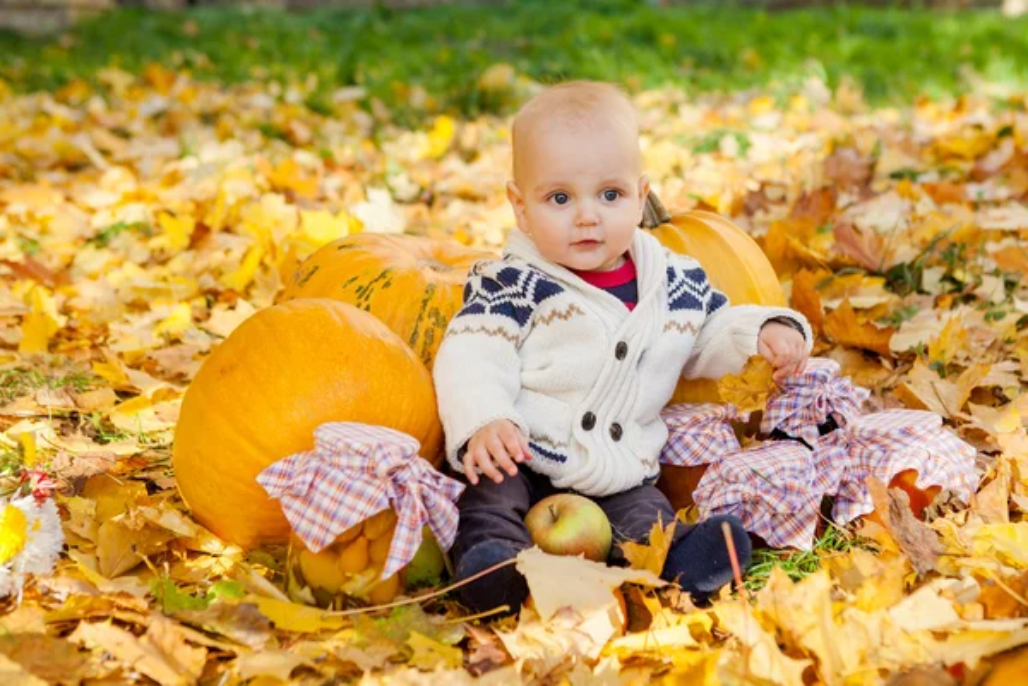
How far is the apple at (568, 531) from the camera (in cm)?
212.9
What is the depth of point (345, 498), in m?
2.018
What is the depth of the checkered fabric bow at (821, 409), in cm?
248.4
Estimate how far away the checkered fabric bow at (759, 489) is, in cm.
226.8
